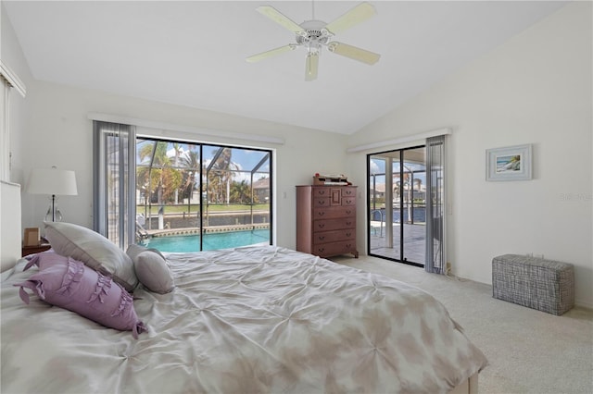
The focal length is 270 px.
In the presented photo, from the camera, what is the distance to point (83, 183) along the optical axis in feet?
10.6

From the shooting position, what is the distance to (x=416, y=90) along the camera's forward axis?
4352mm

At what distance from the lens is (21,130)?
273 centimetres

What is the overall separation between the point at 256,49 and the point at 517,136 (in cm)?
335

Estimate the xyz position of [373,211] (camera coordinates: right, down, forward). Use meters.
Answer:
(1.55, 0.29, 5.48)

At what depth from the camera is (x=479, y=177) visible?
12.4 ft

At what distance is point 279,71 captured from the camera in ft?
11.4

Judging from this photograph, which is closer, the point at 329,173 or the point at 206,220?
the point at 206,220

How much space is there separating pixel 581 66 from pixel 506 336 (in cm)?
297

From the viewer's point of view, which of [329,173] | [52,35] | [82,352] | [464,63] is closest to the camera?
[82,352]

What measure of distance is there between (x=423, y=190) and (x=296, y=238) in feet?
7.64

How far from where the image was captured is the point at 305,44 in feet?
7.22

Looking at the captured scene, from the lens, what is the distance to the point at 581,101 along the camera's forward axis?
2957 millimetres

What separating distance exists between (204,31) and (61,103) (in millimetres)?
1883

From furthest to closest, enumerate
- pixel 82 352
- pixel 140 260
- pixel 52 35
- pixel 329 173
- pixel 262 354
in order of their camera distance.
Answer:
pixel 329 173, pixel 52 35, pixel 140 260, pixel 262 354, pixel 82 352

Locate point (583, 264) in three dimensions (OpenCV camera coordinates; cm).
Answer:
(309, 73, 295)

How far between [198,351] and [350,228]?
4.41 meters

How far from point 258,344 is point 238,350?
0.26 feet

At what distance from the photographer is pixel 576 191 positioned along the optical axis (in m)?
3.00

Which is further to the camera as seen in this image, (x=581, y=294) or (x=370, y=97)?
(x=370, y=97)

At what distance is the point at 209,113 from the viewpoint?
4086 millimetres

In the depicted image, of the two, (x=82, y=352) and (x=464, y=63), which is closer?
(x=82, y=352)

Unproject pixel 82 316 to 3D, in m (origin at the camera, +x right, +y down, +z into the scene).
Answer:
(-0.79, 0.44, 1.00)
